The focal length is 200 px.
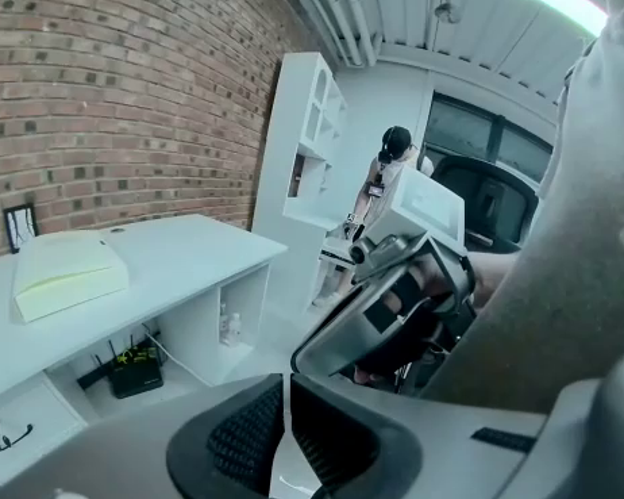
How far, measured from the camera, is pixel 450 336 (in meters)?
0.145

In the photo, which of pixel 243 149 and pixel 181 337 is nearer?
pixel 181 337

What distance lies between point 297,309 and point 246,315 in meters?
0.673

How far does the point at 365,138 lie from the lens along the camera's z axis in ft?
7.171

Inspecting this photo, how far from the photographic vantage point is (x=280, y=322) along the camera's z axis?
4.751ft

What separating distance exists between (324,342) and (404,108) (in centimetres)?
271.9

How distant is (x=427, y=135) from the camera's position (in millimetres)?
2159

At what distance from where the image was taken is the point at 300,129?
4.221 feet

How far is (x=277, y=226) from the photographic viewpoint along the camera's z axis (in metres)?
1.502

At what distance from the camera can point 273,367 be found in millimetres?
1041

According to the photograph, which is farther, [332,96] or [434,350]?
[332,96]

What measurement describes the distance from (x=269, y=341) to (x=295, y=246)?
693 mm

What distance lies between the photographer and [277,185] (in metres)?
1.430

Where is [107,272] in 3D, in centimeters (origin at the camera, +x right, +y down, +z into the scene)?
(-42.0, 3.6, 29.8)

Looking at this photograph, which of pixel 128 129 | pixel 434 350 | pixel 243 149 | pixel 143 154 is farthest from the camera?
pixel 243 149

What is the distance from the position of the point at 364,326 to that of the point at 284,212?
1393mm

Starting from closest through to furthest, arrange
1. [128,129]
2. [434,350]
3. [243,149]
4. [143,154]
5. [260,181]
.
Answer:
[434,350] < [128,129] < [143,154] < [243,149] < [260,181]

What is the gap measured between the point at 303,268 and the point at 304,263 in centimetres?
4.5

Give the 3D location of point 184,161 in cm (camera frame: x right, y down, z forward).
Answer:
(-63.3, -46.8, 89.3)

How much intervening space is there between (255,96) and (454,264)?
1.555 metres

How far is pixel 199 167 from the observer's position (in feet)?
3.265

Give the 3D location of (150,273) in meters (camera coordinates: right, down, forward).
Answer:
(-0.415, 0.054, 0.428)

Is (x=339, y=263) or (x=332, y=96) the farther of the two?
(x=332, y=96)
